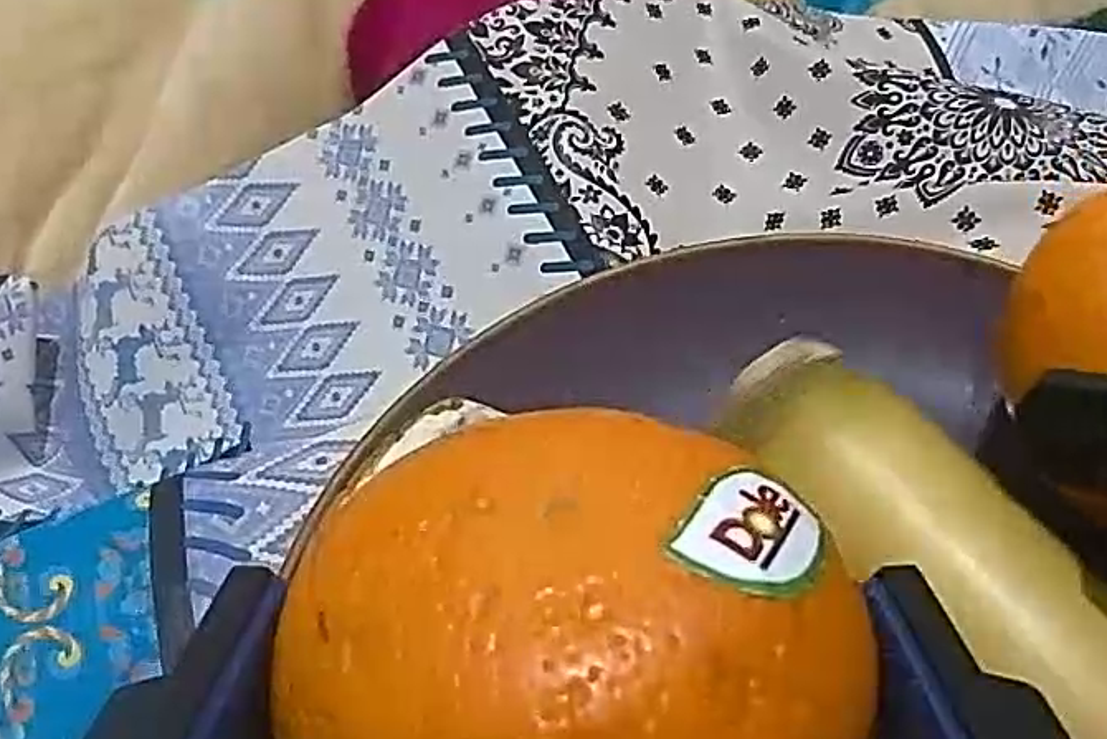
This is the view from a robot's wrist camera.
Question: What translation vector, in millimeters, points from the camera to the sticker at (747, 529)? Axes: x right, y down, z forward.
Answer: (16, 20, 96)

